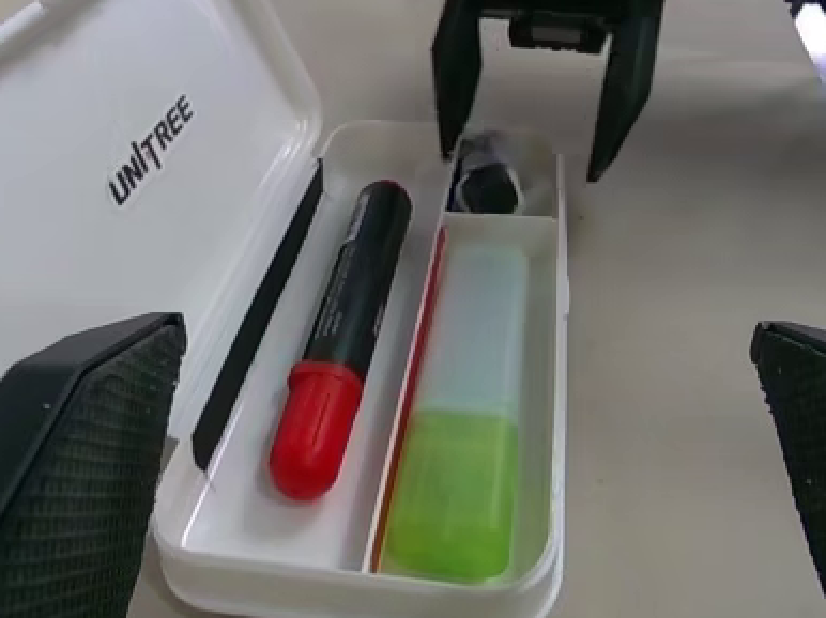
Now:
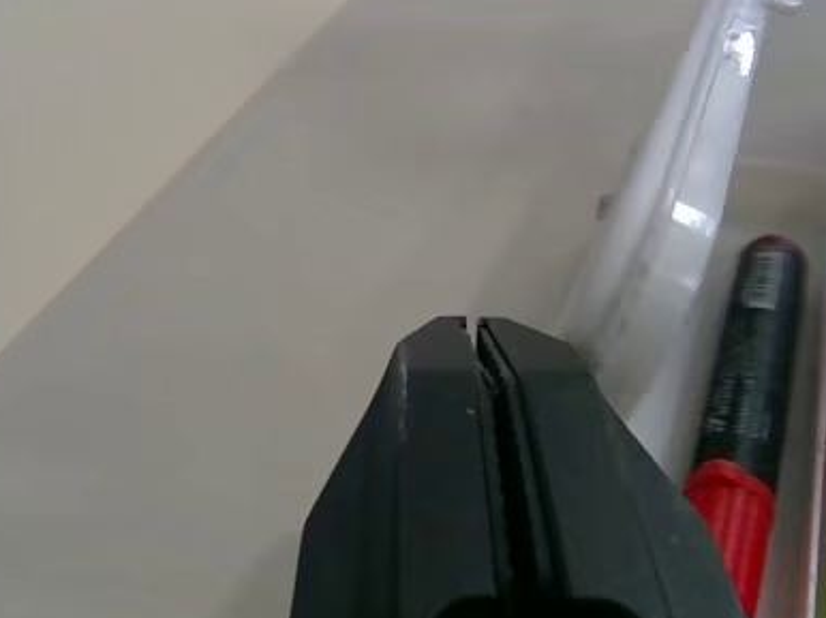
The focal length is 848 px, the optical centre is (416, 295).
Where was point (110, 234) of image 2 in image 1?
out of view
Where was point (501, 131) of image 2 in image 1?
hidden
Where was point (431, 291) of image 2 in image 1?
hidden
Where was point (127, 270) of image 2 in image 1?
out of view
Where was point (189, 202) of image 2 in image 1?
out of view
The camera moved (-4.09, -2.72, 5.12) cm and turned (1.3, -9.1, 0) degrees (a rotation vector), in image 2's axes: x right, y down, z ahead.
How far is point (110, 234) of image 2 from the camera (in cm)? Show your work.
In image 1: out of view, so can't triangulate
Depth ≈ 31.5 cm
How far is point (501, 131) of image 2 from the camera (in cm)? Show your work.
In image 1: hidden, so can't triangulate
Depth ≈ 33.7 cm
